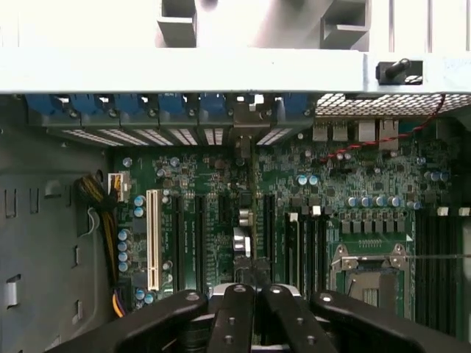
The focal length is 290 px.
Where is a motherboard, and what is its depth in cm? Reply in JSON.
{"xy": [210, 217], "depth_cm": 26.1}
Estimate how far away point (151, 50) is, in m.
0.110
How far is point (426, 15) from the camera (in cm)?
29.2
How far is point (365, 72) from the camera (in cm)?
11.5
